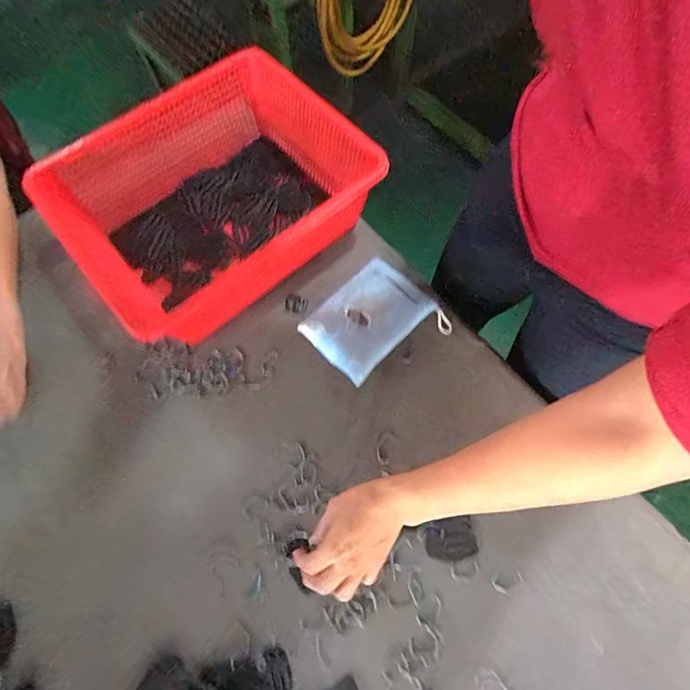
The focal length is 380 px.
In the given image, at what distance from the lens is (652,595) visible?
42.8cm

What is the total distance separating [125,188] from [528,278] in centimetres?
62.4

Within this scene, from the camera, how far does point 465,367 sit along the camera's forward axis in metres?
0.525

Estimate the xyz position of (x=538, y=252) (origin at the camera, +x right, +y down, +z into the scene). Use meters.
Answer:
(0.201, -0.096, 0.393)

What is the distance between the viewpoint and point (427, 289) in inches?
21.60

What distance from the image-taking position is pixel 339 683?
1.322 ft

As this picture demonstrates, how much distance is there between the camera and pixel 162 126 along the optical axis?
56.3 centimetres

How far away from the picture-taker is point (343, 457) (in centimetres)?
48.4

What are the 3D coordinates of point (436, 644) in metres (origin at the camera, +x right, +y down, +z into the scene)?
(0.101, 0.329, 0.415)

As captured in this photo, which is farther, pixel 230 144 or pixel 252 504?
pixel 230 144

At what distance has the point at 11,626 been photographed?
0.430 metres

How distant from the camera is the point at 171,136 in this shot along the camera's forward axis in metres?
0.581

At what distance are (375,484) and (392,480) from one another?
1.8 centimetres

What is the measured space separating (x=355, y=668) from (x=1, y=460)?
1.656 ft

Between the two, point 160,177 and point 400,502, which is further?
point 160,177

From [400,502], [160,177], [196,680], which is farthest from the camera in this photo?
[160,177]

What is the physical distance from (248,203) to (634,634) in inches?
30.15

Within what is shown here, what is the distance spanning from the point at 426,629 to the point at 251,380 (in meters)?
0.360

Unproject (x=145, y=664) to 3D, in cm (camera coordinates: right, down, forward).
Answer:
(-21.1, 33.8, 40.0)

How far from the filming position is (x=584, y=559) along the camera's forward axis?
17.31 inches

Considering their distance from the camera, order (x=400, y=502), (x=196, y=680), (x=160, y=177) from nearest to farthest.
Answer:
(x=400, y=502)
(x=196, y=680)
(x=160, y=177)

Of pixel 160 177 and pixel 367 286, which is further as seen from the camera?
pixel 160 177

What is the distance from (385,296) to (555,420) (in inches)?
11.61
